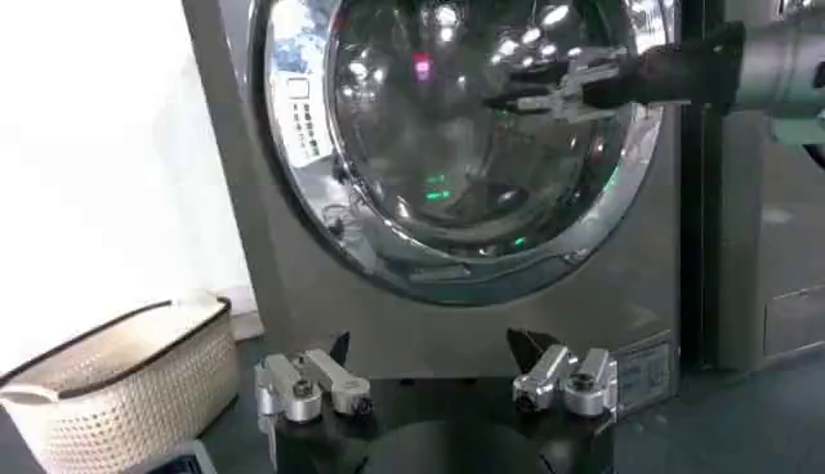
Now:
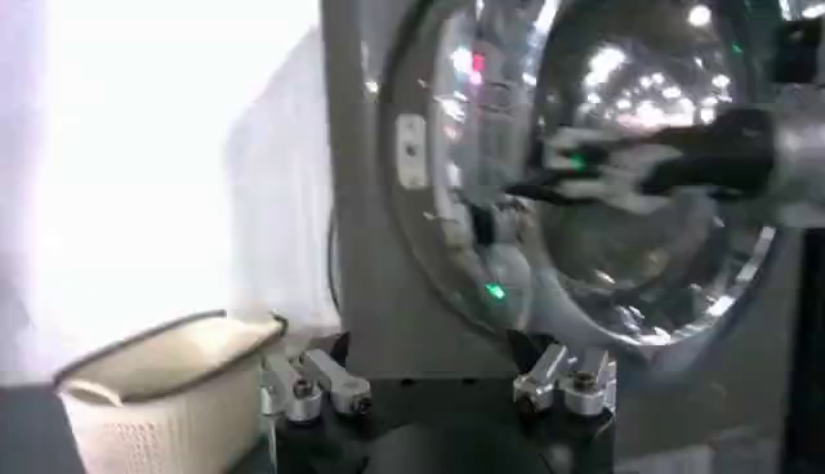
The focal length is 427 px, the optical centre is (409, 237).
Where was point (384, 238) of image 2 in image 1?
[283, 216]
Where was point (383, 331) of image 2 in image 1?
[297, 304]
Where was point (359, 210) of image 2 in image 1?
[254, 192]
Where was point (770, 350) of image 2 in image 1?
[662, 275]
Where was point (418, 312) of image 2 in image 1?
[328, 281]
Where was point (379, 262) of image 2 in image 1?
[282, 239]
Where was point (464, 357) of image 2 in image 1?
[380, 318]
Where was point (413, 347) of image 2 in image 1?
[328, 314]
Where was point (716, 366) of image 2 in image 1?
[616, 295]
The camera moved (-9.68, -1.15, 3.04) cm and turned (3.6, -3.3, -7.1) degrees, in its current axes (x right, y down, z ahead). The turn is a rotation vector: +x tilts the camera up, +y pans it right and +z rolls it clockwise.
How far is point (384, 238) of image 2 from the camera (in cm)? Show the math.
Match in image 1: (283, 216)
Lens distortion: small
With the camera's turn undone = (283, 216) rotated by (-3.6, 3.3, 7.1) degrees = (311, 229)
Disparity in x = 311 - 384 = -73 px
Pixels from centre = 311 - 409 = -98 px
Depth = (focal length · move right - pixels from centre · move ahead) / disparity = (427 · (-9.68) - (-98) · 3.04) / (-73) = (-4133.36 - (-297.92)) / (-73) = -3835.44 / (-73) = 52.5 cm
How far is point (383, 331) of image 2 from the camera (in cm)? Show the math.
Match in image 1: (297, 304)
Lens distortion: small
With the camera's turn undone = (297, 304) rotated by (-3.6, 3.3, 7.1) degrees = (313, 318)
Disparity in x = 313 - 383 = -70 px
Pixels from centre = 313 - 409 = -96 px
Depth = (focal length · move right - pixels from centre · move ahead) / disparity = (427 · (-9.68) - (-96) · 3.04) / (-70) = (-4133.36 - (-291.84)) / (-70) = -3841.52 / (-70) = 54.9 cm
